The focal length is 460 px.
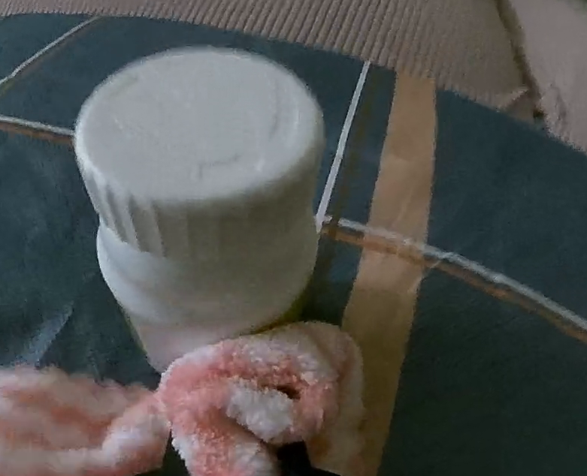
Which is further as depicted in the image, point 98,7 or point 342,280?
point 98,7

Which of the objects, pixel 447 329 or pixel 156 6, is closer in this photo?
pixel 447 329

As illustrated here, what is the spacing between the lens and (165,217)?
0.253 ft

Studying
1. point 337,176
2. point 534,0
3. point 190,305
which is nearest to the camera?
point 190,305

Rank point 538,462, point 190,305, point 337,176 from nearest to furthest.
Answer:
point 190,305 → point 538,462 → point 337,176

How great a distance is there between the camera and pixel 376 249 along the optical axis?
185mm

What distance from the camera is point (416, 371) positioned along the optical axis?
15.6cm

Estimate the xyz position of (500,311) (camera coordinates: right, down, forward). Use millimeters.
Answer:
(85, 26, 174)

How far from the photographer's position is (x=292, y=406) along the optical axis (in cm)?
9.9

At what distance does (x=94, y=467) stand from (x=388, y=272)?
0.415ft

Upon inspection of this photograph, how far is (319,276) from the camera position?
0.578 feet

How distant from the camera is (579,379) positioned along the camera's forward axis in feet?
0.530

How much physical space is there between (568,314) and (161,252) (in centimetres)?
17.7

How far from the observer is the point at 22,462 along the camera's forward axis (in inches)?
3.83

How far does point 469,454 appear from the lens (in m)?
0.141

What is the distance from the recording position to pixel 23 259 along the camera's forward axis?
0.529 feet

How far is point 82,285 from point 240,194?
112 mm

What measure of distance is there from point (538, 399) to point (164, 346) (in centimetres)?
14.0

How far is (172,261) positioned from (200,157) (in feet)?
0.073

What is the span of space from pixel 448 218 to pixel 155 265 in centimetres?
14.5

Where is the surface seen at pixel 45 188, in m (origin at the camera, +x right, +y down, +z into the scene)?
(-0.107, -0.025, 0.182)

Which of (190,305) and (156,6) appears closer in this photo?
(190,305)

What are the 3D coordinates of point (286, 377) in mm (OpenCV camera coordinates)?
(-1, 32, 104)
